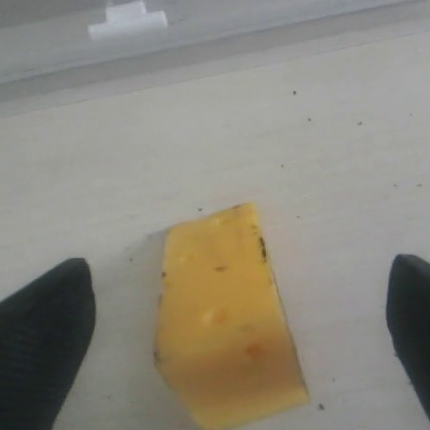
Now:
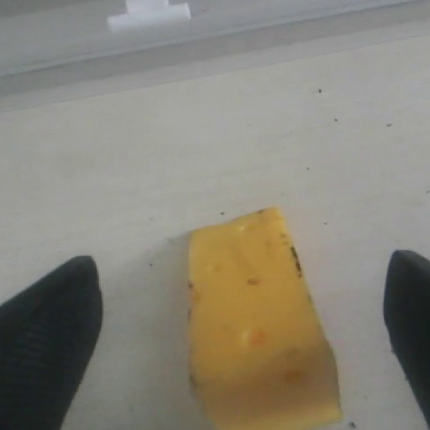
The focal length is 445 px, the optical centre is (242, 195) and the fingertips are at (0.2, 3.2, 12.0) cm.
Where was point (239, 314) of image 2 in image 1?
[205, 297]
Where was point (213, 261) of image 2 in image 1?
[187, 252]
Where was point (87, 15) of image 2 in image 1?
[69, 25]
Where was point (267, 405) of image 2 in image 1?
[230, 382]
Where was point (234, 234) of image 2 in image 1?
[209, 227]
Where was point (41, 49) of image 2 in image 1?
[28, 58]
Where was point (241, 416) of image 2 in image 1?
[206, 394]
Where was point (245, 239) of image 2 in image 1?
[218, 232]
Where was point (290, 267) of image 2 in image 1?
[257, 254]
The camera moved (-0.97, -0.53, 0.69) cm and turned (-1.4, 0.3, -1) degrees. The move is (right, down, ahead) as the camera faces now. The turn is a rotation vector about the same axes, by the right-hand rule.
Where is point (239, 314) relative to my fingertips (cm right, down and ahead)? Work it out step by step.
Match in image 1: (205, 297)
Lens distortion: small
With the camera's turn undone = (205, 297) rotated by (1.4, -0.3, 1) degrees = (201, 285)
Shift in x = 201 - 239 = -38 px
Pixels from centre = 201 - 242 = -41 px
Depth = (focal length · move right - pixels from centre · move ahead) / shift = (445 · (-0.97) - (-41) · 0.69) / (-38) = (-431.65 - (-28.29)) / (-38) = -403.36 / (-38) = 10.6 cm
Right of the camera = (x - centre x) · depth / focal length = (239 - 242) · 10.6 / 445 = -0.1 cm
Down from the camera = (y - centre y) · depth / focal length = (314 - 195) · 10.6 / 445 = 2.8 cm
Offset = (right, down, depth) - fingertips = (-0.1, 2.8, 10.6) - (0.2, 3.2, 12.0) = (-0.3, -0.4, -1.4) cm
Between the fingers? yes
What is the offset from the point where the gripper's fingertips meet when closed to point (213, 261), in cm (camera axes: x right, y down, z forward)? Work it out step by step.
Match in image 1: (187, 252)
Lens distortion: small
With the camera's turn undone = (187, 252) rotated by (1.4, -0.3, 1) degrees = (184, 240)
Shift in x = 184 - 213 = -29 px
Pixels from centre = 184 - 242 = -58 px
Depth = (focal length · move right - pixels from centre · move ahead) / shift = (445 · (-0.97) - (-58) · 0.69) / (-29) = (-431.65 - (-40.02)) / (-29) = -391.63 / (-29) = 13.5 cm
Right of the camera = (x - centre x) · depth / focal length = (213 - 242) · 13.5 / 445 = -0.9 cm
Down from the camera = (y - centre y) · depth / focal length = (261 - 195) · 13.5 / 445 = 2.0 cm
Offset = (right, down, depth) - fingertips = (-0.9, 2.0, 13.5) - (0.2, 3.2, 12.0) = (-1.1, -1.2, 1.5) cm
Between the fingers? no
